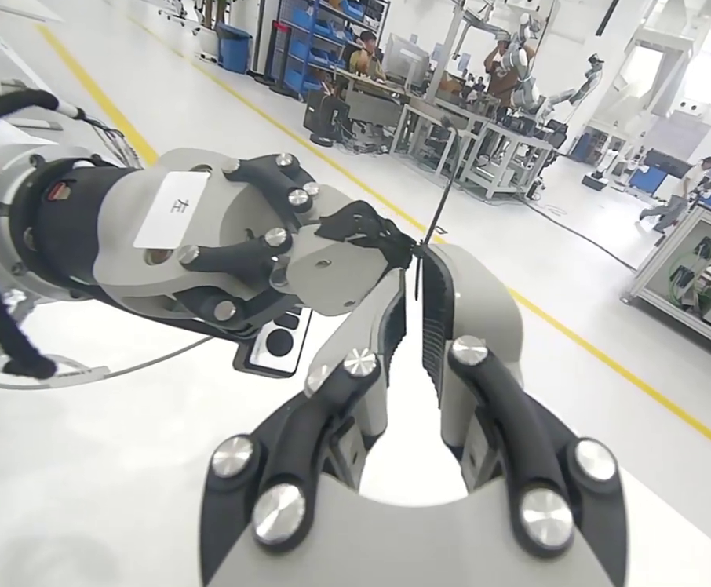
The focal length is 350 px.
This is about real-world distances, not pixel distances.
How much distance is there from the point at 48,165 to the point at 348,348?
0.544ft

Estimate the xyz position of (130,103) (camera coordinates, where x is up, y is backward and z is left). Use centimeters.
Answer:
(152.4, -302.9, 174.0)

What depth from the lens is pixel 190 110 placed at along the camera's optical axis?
334.8 centimetres

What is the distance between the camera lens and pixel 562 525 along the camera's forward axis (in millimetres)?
54

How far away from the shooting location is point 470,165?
12.896 ft

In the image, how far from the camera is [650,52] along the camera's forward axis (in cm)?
434.4

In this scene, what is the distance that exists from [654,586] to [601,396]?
1661 millimetres

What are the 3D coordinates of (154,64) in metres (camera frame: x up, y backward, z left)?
(2.550, -4.132, 2.168)

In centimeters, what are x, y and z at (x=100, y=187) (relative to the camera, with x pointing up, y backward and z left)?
(4.6, -16.7, 10.5)

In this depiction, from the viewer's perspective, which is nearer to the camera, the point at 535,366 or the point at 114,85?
the point at 535,366

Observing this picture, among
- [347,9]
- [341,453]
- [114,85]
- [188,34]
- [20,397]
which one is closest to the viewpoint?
[341,453]

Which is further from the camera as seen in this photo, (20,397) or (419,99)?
(419,99)

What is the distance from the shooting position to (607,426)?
1.554m

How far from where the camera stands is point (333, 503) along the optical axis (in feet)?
0.212

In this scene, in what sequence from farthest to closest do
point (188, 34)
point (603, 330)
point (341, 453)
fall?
point (188, 34)
point (603, 330)
point (341, 453)

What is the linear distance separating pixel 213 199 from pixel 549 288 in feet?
9.413

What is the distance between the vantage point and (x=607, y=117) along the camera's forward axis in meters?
5.010

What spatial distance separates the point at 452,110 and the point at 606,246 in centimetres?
249.3

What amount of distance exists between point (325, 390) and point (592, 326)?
2.753 metres

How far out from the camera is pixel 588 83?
3.627m

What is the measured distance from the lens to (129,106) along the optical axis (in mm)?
2994

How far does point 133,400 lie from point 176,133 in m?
2.984
